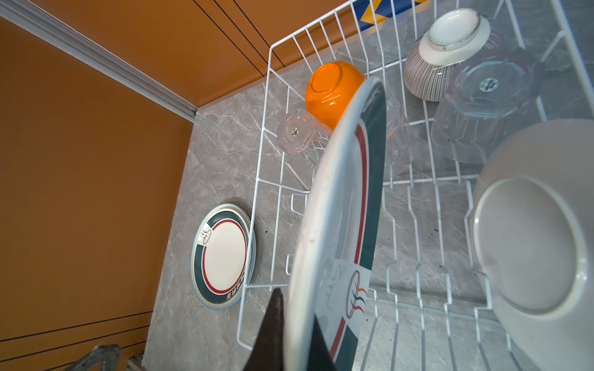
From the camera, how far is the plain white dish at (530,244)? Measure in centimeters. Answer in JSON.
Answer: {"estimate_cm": 16.4}
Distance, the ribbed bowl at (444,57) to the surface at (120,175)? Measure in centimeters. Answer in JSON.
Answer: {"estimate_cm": 75.7}
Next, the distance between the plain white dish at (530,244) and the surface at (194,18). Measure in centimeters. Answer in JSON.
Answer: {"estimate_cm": 62.9}
